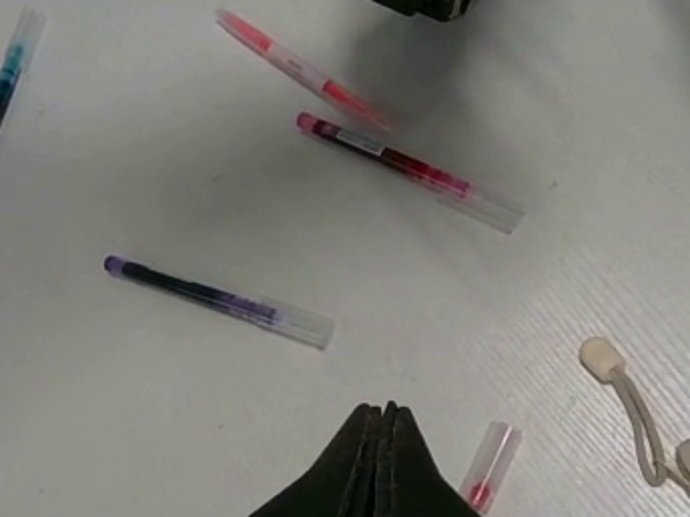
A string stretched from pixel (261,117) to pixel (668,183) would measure 23 cm.
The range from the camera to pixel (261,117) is 47 cm.
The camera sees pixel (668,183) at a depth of 38 cm.
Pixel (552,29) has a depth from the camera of 44 cm.
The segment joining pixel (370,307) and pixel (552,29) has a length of 19 cm.
